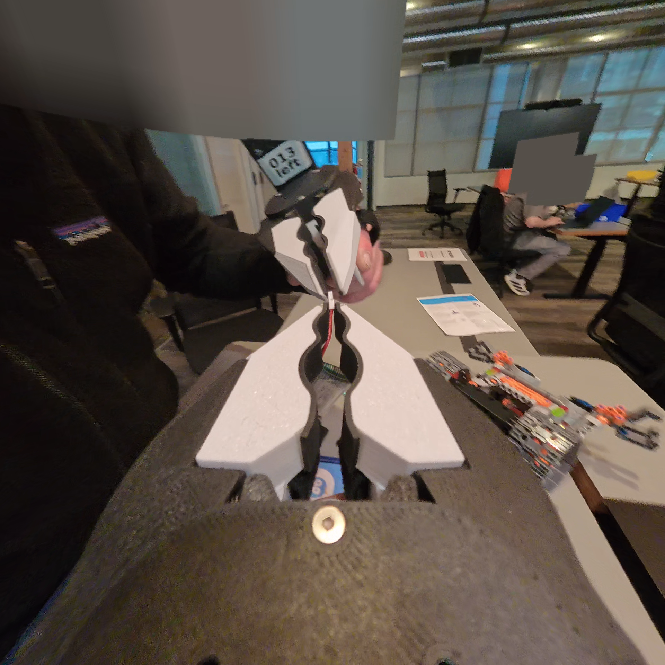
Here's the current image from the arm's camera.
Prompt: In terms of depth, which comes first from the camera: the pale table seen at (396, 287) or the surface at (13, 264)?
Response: the surface at (13, 264)

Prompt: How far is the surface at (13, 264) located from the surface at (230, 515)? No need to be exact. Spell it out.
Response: twenty-five centimetres

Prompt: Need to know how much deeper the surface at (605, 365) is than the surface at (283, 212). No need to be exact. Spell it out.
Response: twenty-seven centimetres

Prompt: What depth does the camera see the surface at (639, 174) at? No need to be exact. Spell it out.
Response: four hundred seventy-four centimetres

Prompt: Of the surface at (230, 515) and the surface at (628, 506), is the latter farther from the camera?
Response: yep

